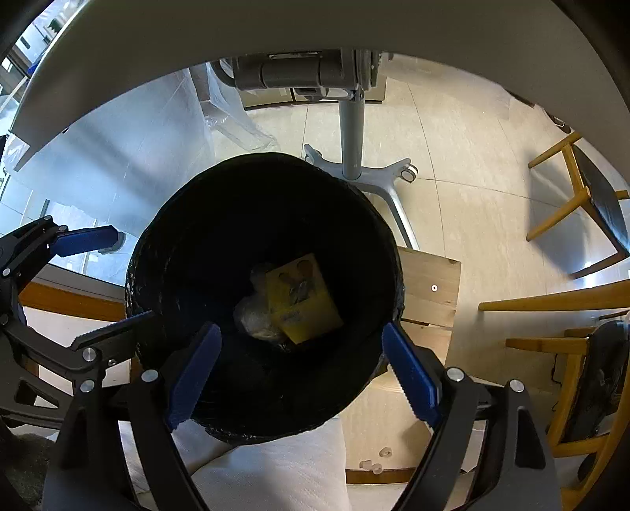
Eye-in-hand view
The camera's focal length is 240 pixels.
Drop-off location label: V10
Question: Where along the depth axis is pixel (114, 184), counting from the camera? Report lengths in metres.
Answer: roughly 0.331 metres

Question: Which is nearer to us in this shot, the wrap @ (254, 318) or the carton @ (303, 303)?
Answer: the carton

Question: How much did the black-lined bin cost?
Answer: The photo doesn't show what the bin cost, so I can't tell.

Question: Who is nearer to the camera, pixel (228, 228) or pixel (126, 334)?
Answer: pixel (126, 334)

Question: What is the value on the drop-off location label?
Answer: The drop-off location label is V10.

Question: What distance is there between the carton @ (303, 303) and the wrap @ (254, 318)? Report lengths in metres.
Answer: roughly 0.088 metres

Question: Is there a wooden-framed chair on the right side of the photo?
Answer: Yes, there is.

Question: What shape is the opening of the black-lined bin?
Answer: The opening of the bin is roughly round.

